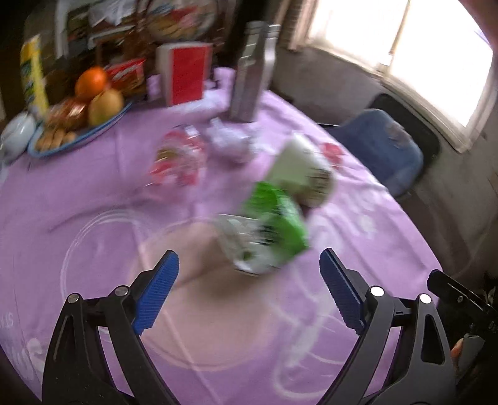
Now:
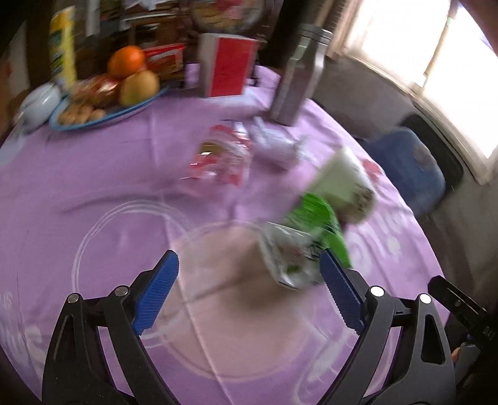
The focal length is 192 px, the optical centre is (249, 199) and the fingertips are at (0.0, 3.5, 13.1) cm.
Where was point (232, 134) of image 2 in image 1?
[184, 138]
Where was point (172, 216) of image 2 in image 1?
[140, 221]
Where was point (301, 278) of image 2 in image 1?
[258, 263]
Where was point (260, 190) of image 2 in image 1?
[219, 187]
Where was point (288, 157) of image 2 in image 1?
[243, 151]
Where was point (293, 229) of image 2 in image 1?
[244, 217]
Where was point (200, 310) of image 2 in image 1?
[170, 303]
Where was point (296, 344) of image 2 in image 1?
[267, 329]
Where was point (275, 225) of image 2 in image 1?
[228, 216]
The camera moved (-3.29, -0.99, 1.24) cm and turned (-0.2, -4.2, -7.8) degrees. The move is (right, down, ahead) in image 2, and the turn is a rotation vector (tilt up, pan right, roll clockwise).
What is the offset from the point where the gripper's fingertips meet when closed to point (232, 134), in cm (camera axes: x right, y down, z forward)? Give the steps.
Match in image 1: (184, 138)
Lens distortion: too large to triangulate
Depth by eye ≈ 19.7 cm
Right of the camera ≈ -1.8 cm
Down from the camera ≈ -7.0 cm
From the fingertips = (right, down, depth) − fingertips = (-1.8, -7.0, 19.7) − (0.0, 3.5, 13.1) = (-1.8, -10.5, 6.6) cm
Between the fingers? no
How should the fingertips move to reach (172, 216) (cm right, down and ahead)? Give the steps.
Match in image 1: (140, 221)
Lens distortion: too large to triangulate
Depth by eye ≈ 19.2 cm
Right of the camera ≈ -8.2 cm
Down from the camera ≈ 1.8 cm
From the fingertips = (right, down, depth) − fingertips = (-8.2, 1.8, 19.2) − (0.0, 3.5, 13.1) = (-8.2, -1.7, 6.1) cm
Between the fingers? no
